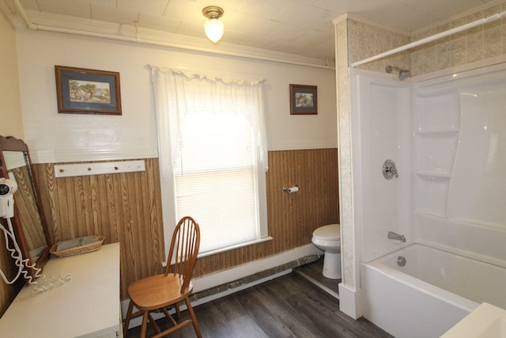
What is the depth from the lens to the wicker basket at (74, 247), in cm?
163.0
